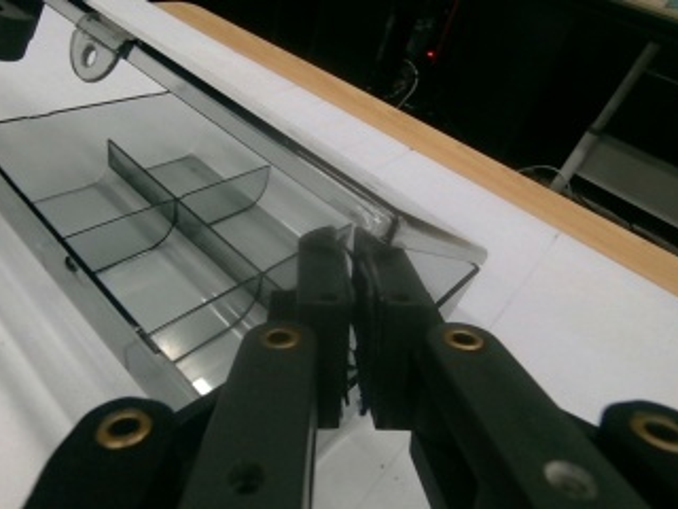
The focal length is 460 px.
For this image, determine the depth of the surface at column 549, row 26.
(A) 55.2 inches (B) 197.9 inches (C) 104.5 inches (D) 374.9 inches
A
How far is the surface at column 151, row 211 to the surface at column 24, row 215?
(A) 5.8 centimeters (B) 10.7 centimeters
A
